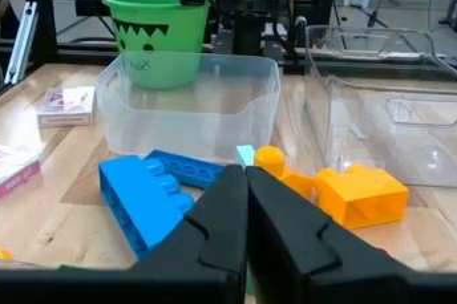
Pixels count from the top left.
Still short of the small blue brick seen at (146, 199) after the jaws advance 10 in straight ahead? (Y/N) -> N
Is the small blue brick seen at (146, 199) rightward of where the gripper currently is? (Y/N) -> N
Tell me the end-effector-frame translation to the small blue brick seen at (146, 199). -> left: 2.3 in, then down: 5.3 in, then forward: 8.1 in
